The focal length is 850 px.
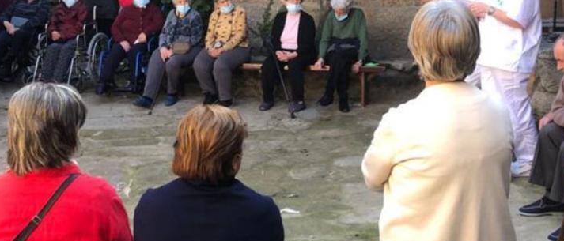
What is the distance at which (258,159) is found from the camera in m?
6.01

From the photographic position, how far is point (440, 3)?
2403mm

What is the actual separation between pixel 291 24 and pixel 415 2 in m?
1.31

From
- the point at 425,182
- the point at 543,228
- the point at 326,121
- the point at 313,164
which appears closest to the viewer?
the point at 425,182

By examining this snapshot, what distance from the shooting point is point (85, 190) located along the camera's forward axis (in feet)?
7.95

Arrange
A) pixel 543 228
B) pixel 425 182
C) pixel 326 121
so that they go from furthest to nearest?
pixel 326 121, pixel 543 228, pixel 425 182

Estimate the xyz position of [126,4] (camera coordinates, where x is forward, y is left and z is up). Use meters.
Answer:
(8.61, 1.58, 1.19)

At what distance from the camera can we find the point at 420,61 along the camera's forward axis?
2.41m

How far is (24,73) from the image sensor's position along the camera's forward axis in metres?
8.76

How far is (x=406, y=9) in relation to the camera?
816cm

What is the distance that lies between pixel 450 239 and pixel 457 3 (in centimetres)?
66

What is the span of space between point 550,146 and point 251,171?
2.00 metres

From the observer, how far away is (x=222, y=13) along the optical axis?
7.81m

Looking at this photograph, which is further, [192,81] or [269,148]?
[192,81]

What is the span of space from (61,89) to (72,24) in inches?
240

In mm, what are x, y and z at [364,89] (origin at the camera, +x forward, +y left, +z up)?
(7542, -730, 275)

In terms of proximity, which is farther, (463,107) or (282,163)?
(282,163)

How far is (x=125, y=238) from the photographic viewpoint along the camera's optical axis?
248 cm

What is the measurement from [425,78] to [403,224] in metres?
0.42

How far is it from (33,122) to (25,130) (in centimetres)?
3

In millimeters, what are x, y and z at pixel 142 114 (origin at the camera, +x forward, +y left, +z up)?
(7439, 1222, 56)

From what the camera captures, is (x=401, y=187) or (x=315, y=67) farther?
(x=315, y=67)

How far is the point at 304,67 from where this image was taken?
7.58 m
